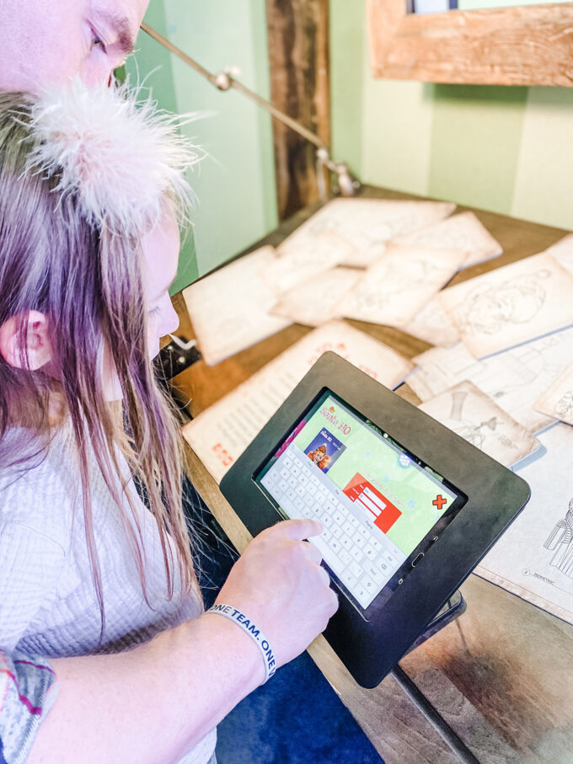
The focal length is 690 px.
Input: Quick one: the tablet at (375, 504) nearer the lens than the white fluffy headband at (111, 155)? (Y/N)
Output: N
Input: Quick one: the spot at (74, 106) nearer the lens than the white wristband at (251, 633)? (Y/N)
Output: Y
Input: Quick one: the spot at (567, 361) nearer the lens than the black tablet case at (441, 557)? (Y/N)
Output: N
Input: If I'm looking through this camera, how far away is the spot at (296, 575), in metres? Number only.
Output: 0.611
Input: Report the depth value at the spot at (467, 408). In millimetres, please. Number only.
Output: 767
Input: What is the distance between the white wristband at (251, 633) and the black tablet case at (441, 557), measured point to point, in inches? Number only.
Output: 6.9
